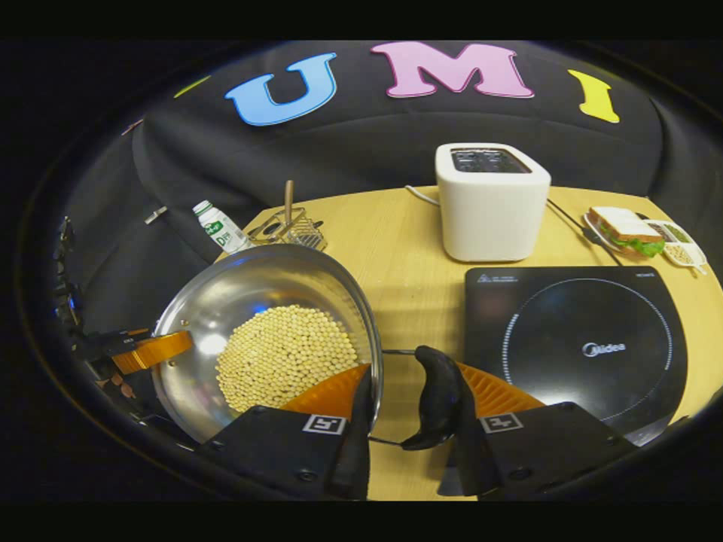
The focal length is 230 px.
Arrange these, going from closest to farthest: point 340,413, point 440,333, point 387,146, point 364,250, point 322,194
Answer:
point 340,413, point 440,333, point 364,250, point 387,146, point 322,194

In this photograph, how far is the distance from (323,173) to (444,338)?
0.612 meters

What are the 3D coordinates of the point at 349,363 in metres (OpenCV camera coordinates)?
(-0.013, 0.086, 0.176)

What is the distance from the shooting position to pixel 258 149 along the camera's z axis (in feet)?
1.808

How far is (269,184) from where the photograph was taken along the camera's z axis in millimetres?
679

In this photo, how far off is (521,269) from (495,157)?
0.634 feet

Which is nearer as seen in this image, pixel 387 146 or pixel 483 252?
pixel 483 252

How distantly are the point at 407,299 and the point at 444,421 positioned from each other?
206mm

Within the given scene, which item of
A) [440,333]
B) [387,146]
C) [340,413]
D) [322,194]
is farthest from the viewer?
[322,194]

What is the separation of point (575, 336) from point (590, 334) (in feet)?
0.066

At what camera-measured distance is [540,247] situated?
0.254m

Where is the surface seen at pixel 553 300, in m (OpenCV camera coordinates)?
(0.175, 0.028, 0.153)

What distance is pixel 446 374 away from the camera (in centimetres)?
10.0

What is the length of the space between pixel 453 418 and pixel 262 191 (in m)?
0.857

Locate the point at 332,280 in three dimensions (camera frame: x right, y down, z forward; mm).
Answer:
(-23, 8, 181)

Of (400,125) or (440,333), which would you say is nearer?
(440,333)

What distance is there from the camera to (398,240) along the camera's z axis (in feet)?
1.201

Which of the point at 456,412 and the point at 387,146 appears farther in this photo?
the point at 387,146

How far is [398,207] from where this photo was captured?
442 millimetres

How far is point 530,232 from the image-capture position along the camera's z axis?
20.5 centimetres

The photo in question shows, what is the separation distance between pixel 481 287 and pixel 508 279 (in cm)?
3.0

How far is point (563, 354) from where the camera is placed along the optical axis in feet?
0.381

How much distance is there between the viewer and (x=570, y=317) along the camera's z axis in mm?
134
